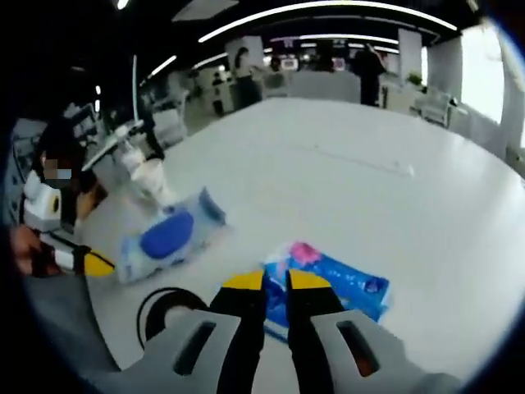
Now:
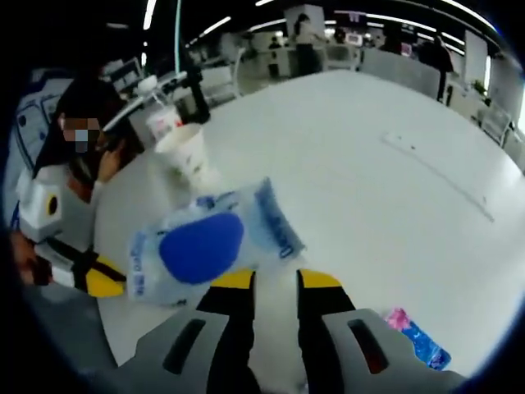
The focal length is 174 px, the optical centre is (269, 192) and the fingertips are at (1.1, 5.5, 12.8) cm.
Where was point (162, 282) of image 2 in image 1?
[144, 265]
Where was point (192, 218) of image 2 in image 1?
[160, 220]
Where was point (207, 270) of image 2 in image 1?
[172, 247]
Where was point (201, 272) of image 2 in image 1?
[169, 249]
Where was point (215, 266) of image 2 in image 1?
[177, 244]
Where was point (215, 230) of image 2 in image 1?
[175, 224]
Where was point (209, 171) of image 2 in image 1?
[169, 192]
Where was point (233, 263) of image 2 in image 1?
[188, 241]
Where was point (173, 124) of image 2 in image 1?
[140, 161]
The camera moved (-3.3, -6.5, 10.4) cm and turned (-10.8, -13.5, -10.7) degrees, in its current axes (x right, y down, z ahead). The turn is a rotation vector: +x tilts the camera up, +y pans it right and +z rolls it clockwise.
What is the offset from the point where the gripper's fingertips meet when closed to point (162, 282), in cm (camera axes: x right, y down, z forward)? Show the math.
In image 1: (144, 265)
Lens distortion: too large to triangulate
Estimated depth ≈ 14.7 cm
Right of the camera ≈ -11.9 cm
Down from the camera ≈ 10.0 cm
From the fingertips = (right, down, depth) − fingertips = (-11.9, 10.0, 14.7) − (1.1, 5.5, 12.8) = (-13.0, 4.5, 1.9) cm
If I closed now, would that point be between the fingertips? no
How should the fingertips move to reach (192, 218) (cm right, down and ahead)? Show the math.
In image 1: (160, 220)
Lens distortion: noticeable, but triangulation still works here
Without the rotation = (160, 220) rotated by (10.8, 13.5, 10.7) degrees = (211, 171)
Disparity in y = 171 − 218 = -47 px
Pixels from centre = 171 − 192 = -21 px
Depth = (focal length × move down − pixels from centre × move ahead) / disparity = (174 × (-6.5) − (-21) × 10.4) / (-47) = (-1131 − (-218.4)) / (-47) = -912.6 / (-47) = 19.4 cm
Right of the camera ≈ -9.4 cm
Down from the camera ≈ 3.1 cm
From the fingertips = (right, down, depth) − fingertips = (-9.4, 3.1, 19.4) − (1.1, 5.5, 12.8) = (-10.5, -2.4, 6.6) cm
If I closed now, would that point be between the fingertips? no
